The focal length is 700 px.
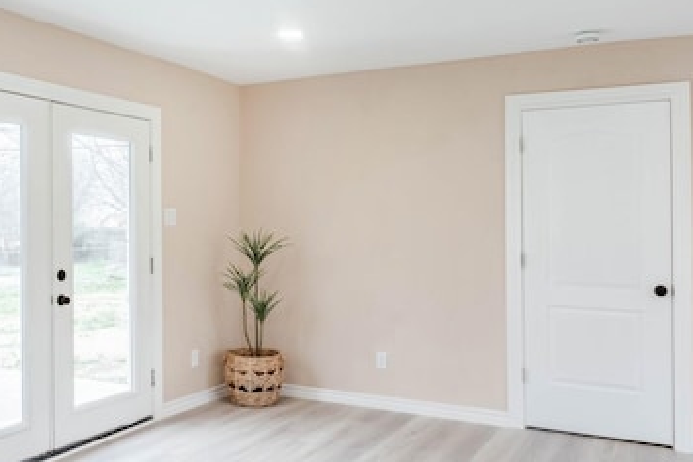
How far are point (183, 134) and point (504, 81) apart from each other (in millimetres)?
2219

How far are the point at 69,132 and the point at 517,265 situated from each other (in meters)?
2.97

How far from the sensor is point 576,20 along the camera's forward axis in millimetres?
4054

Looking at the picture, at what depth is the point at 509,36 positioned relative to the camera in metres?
4.35

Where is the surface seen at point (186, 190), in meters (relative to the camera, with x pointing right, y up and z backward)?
(-1.15, 0.29, -4.94)

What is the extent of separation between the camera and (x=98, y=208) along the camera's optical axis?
4103 mm

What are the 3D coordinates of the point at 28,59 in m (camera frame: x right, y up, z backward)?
(-1.72, 0.93, -3.57)

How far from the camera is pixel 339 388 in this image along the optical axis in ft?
17.5

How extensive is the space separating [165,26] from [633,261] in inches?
124

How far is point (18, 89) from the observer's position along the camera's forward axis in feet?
11.4

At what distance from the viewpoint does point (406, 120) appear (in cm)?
508

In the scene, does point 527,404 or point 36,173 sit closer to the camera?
point 36,173

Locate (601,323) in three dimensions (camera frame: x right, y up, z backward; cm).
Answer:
(156, -57, -468)

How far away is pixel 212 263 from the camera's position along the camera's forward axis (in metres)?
5.22

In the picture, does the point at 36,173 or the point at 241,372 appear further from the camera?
the point at 241,372

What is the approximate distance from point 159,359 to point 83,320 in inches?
31.6

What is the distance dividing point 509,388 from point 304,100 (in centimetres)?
252

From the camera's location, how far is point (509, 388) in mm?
4853

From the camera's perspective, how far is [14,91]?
11.4 ft

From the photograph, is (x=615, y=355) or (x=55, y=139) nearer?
(x=55, y=139)

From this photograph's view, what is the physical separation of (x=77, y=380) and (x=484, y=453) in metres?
2.41
